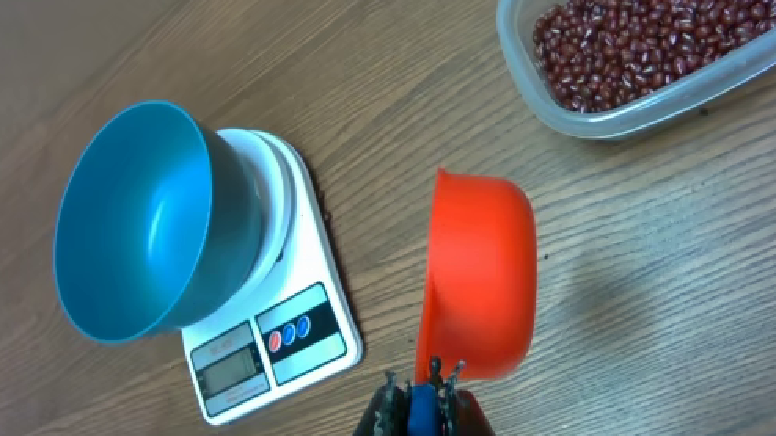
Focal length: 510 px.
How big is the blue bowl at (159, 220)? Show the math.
Real span ~ 16.6 cm
Opposite edges: (80, 330), (221, 138)
Span in pixels = sqrt((221 - 80)**2 + (330 - 138)**2) = 238 px
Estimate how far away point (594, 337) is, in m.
0.296
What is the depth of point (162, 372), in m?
0.448
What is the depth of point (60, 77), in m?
0.591
